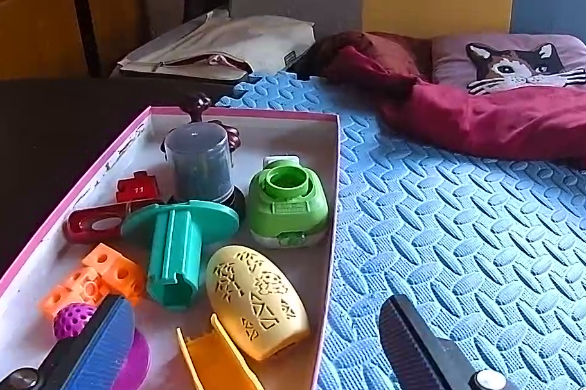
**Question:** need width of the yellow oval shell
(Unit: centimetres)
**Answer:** 4.1 cm.

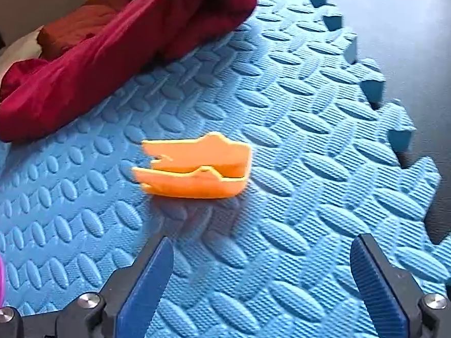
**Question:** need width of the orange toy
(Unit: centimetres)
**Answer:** 3.2 cm.

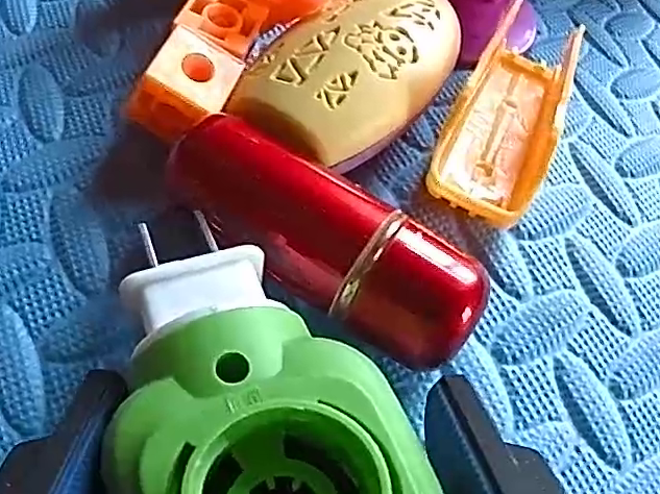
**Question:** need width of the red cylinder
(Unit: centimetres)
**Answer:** 2.4 cm.

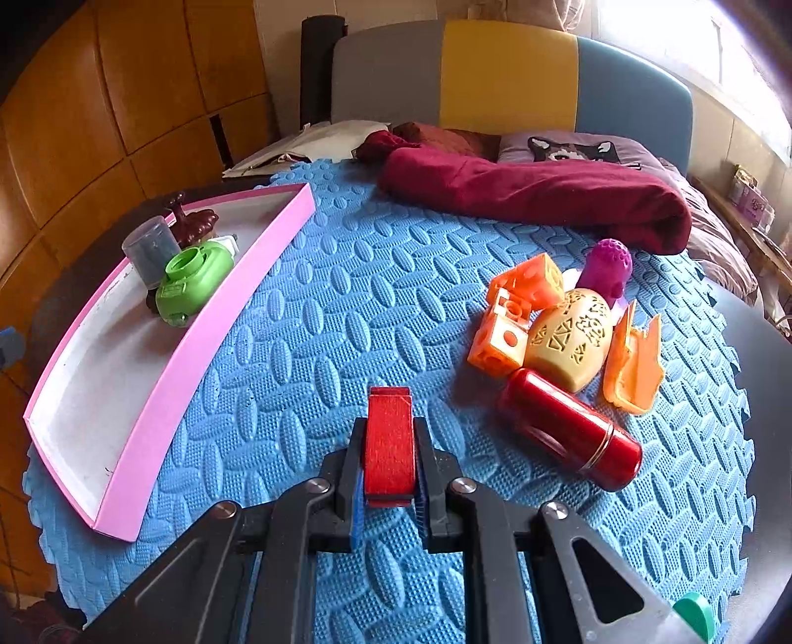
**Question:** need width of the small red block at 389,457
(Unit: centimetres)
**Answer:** 1.6 cm.

